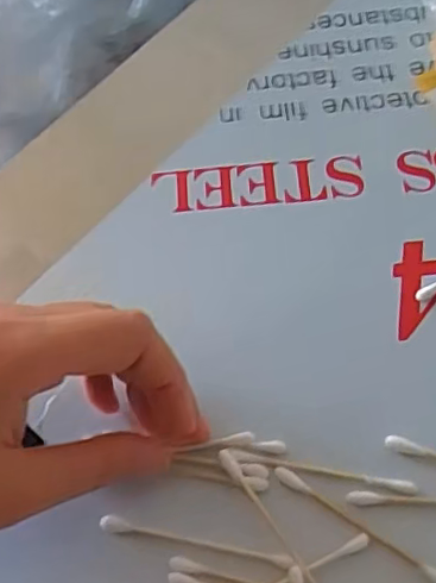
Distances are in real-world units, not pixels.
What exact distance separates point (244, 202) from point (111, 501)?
139 mm

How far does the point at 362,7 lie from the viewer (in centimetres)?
36.0

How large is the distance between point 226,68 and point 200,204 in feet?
0.319

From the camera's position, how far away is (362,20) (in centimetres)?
35.6

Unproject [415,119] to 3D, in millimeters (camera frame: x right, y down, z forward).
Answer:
(93, -81, 326)

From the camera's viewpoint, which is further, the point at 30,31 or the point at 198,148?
the point at 30,31

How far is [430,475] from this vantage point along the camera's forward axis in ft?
0.834

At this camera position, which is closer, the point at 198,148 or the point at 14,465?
the point at 14,465

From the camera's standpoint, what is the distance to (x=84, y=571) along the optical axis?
26.8 centimetres

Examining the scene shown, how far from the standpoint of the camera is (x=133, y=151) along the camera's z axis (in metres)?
0.366

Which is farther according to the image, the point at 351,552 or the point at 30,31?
the point at 30,31

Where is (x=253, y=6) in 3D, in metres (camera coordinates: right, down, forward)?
(0.019, -0.150, 0.370)

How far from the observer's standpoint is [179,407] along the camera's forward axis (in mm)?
244

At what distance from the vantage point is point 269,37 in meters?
0.374

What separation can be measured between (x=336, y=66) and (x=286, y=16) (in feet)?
0.166

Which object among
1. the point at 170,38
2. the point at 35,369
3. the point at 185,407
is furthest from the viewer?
the point at 170,38

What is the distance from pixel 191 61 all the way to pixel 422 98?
0.121 metres

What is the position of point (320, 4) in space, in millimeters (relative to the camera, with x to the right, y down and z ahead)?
(54, -153, 372)

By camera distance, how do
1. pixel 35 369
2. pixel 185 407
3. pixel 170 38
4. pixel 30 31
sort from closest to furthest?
pixel 35 369 → pixel 185 407 → pixel 170 38 → pixel 30 31

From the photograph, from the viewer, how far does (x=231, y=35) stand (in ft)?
1.221

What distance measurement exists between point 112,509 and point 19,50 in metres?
0.651

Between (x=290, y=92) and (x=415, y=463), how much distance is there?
7.29 inches

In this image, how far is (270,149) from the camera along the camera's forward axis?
32.9cm
